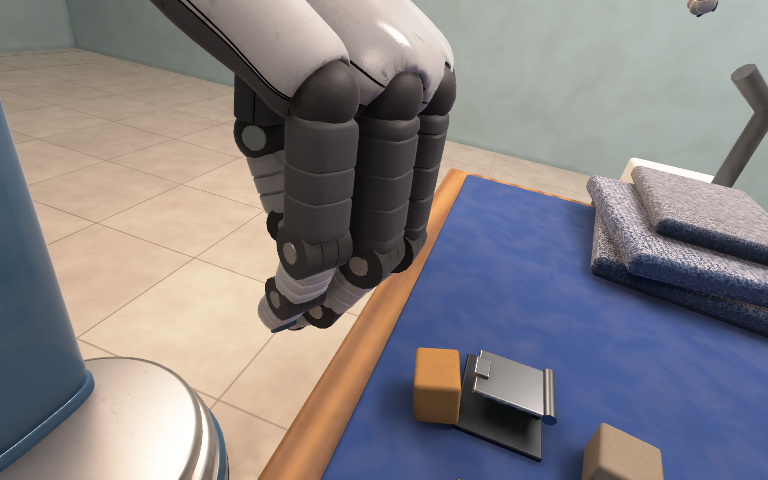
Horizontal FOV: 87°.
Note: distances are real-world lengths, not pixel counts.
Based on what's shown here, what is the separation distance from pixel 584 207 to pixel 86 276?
6.378 feet

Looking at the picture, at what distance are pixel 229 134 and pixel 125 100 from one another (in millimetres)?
1239

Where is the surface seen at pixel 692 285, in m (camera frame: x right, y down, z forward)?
(0.535, 0.079, 0.707)

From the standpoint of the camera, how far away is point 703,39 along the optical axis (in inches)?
129.98

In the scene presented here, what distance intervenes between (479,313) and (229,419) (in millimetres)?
1021

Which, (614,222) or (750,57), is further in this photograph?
(750,57)

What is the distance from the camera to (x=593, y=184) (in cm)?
102.1

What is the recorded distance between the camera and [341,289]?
0.568 ft

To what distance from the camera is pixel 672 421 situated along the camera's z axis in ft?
1.699

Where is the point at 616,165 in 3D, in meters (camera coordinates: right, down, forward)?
(2.237, -0.717, 3.922)

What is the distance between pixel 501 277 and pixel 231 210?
2019 mm

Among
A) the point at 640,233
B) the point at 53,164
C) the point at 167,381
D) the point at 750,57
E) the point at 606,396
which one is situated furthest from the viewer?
the point at 750,57

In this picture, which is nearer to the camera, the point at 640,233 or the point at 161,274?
the point at 640,233

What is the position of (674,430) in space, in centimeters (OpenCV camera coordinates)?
(36.1, 23.7, 50.6)

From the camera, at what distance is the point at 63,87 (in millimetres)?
3892

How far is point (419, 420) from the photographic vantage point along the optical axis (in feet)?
1.496

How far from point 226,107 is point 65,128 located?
1432 millimetres

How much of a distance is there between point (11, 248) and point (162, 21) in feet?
17.109

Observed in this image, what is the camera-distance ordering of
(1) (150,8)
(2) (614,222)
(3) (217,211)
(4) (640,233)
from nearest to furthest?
(4) (640,233)
(2) (614,222)
(3) (217,211)
(1) (150,8)

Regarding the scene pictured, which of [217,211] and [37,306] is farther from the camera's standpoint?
[217,211]

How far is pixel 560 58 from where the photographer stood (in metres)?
3.677

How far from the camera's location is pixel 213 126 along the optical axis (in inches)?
141.74

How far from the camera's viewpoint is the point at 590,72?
3.651m
